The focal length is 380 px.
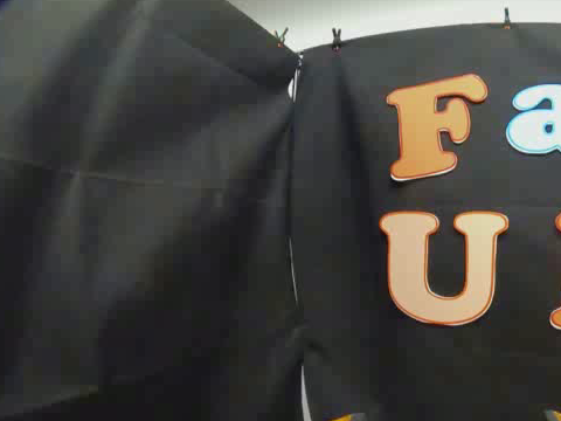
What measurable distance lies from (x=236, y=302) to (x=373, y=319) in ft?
1.192

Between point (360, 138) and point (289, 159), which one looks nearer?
point (360, 138)

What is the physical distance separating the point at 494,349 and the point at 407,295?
267mm

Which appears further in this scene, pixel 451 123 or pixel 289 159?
pixel 289 159

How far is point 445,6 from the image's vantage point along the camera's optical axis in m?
0.983

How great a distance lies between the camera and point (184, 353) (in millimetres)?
736

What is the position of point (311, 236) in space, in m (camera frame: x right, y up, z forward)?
(0.089, -0.084, 1.062)

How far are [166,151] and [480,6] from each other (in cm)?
100.9

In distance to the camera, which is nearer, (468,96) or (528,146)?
(528,146)

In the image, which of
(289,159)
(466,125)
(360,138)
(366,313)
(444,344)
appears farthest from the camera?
(289,159)

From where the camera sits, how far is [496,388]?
0.668 m

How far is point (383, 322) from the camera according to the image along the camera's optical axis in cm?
90.1

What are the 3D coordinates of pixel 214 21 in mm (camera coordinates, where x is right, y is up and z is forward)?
(-246, 570, 901)

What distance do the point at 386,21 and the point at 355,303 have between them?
1.025 meters

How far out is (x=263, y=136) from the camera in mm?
1072

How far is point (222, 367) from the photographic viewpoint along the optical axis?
31.62 inches

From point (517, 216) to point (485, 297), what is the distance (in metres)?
0.229

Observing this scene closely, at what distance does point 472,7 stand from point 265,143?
79.5 centimetres

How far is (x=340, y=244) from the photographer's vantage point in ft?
3.316

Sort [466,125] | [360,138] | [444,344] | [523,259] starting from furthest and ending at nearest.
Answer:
[360,138] → [466,125] → [444,344] → [523,259]

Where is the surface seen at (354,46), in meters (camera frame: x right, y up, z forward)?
(0.184, 0.625, 1.139)

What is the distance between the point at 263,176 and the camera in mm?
1046

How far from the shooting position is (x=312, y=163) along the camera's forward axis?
3.634ft
